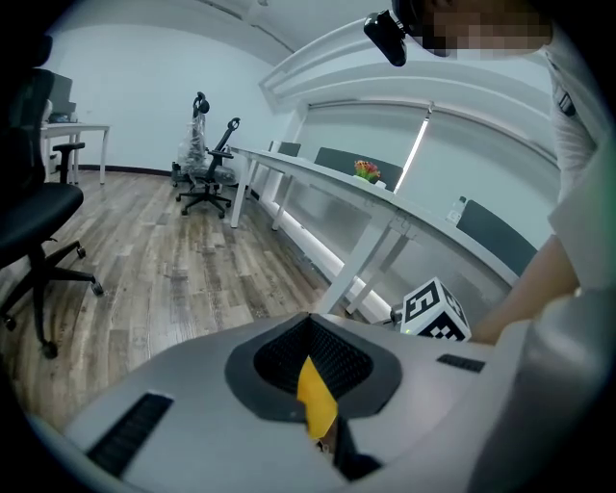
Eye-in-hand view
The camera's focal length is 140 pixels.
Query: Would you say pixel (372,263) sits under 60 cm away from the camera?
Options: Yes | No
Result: No
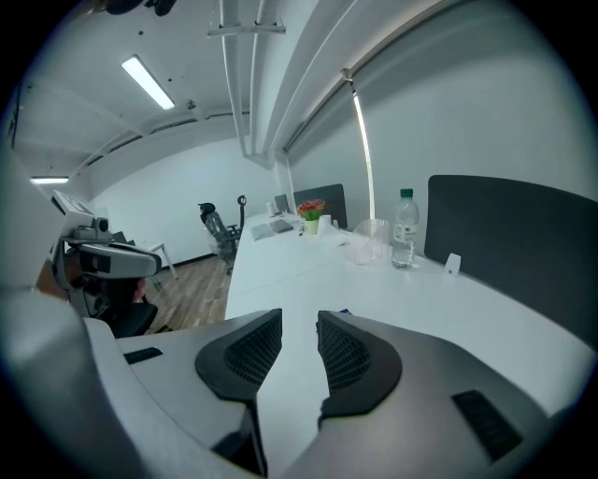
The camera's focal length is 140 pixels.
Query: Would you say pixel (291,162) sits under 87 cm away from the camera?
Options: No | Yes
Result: No
